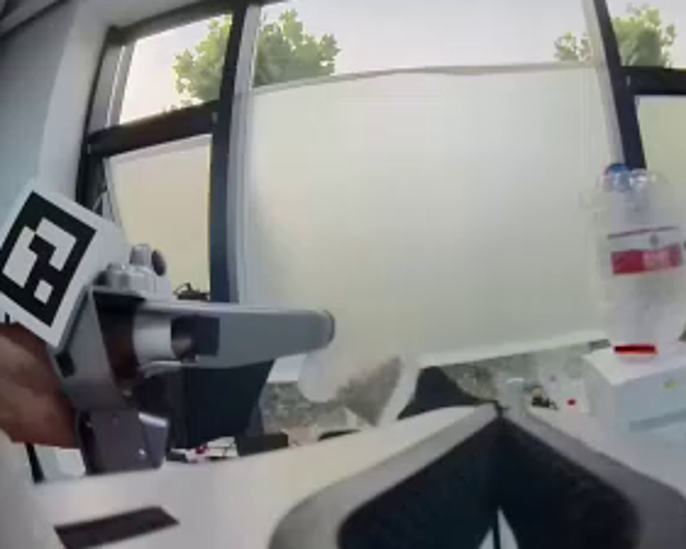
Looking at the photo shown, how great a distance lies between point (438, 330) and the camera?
141.6cm

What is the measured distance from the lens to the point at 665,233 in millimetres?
587

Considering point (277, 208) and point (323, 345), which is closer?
point (323, 345)

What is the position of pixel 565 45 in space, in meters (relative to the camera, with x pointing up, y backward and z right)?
(1.010, -1.200, 0.882)

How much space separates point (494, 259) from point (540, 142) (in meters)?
0.518

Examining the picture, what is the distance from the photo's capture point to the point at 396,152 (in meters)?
1.438

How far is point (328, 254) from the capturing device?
1.540 m

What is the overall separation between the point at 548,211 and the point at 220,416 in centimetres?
136.1

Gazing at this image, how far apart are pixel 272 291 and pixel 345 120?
757 mm

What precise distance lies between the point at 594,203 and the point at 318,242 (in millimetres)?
1078

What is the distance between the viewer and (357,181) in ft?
4.901

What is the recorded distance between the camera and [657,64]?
1086mm

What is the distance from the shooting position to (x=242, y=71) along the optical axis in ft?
5.279

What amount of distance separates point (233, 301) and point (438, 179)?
0.937m

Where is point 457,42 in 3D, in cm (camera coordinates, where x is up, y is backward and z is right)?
(99.9, -135.7, 42.1)

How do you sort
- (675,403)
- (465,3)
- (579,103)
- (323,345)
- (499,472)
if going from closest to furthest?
(499,472)
(323,345)
(675,403)
(579,103)
(465,3)

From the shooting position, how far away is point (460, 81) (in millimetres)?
1341

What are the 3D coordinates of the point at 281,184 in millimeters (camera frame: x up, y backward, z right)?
(366, -1600, -264)

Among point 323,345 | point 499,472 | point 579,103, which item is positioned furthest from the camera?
point 579,103

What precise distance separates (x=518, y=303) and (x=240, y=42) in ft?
5.411

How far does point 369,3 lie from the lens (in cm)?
148.9

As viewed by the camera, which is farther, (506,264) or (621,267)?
(506,264)

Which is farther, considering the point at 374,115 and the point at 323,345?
the point at 374,115
